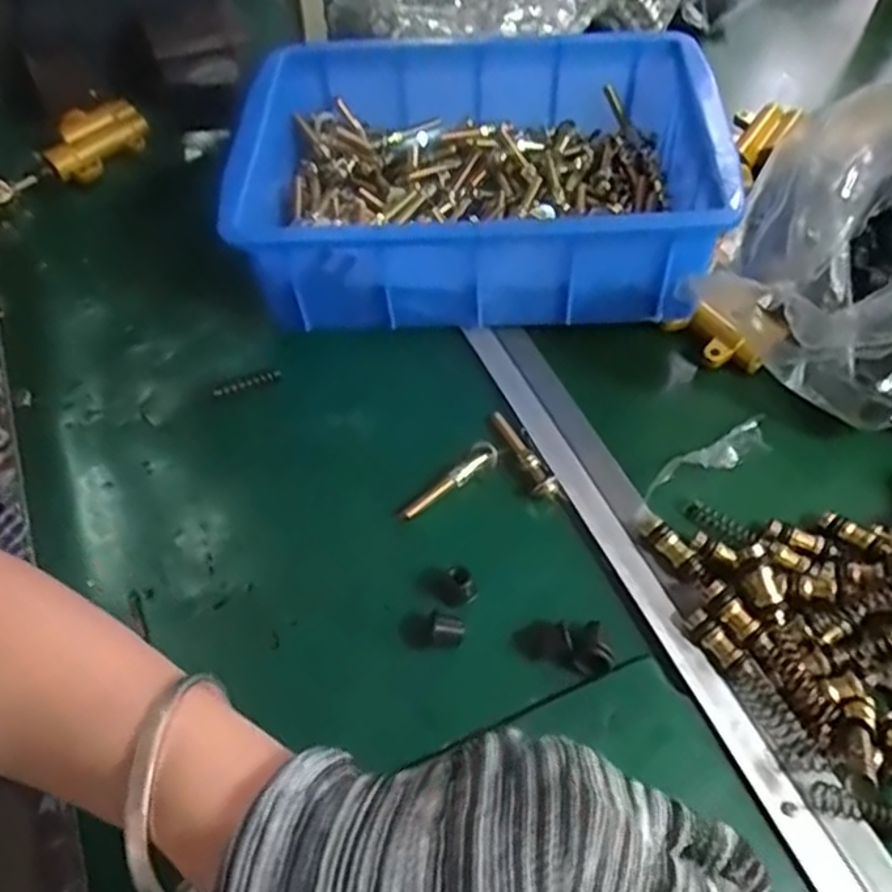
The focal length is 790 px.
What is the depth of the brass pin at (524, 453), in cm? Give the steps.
Edge pixels: (492, 412), (552, 500)
Physical size ≈ 6.0 cm
Apparent size = √((552 - 492)² + (500 - 412)²) = 107 px
Distance = focal length · physical size / apparent size = 790 · 6.0 / 107 = 44.3 cm
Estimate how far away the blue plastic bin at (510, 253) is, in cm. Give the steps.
Edge pixels: (220, 187), (740, 174)
Physical size ≈ 34.6 cm
Apparent size = √((740 - 220)² + (187 - 174)²) = 520 px
Distance = focal length · physical size / apparent size = 790 · 34.6 / 520 = 52.6 cm
